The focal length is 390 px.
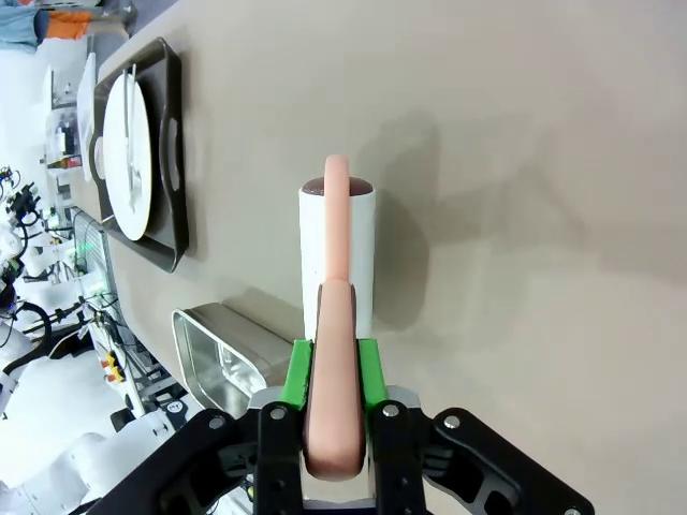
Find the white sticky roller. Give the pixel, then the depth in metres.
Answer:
(311, 268), 0.207 metres

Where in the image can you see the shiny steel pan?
(215, 343)

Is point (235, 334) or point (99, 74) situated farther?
point (99, 74)

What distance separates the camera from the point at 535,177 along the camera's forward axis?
17.8 centimetres

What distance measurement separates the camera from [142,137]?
446mm

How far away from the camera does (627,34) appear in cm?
12.3

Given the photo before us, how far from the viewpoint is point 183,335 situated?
1.363 ft

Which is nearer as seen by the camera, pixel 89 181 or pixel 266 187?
pixel 266 187

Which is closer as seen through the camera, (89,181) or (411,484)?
(411,484)

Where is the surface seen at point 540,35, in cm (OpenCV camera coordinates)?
(9.7, -11.4, 15.3)

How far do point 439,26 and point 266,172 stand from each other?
0.19 m

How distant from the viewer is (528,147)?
0.18 metres

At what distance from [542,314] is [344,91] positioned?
0.19 meters

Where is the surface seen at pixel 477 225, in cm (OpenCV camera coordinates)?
(7.3, -2.1, 20.7)

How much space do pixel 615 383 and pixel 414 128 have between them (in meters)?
0.19

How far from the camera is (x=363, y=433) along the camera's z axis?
4.21 inches

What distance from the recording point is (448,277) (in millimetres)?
228

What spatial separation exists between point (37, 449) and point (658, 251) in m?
4.53

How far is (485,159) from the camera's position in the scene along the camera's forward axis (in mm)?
194
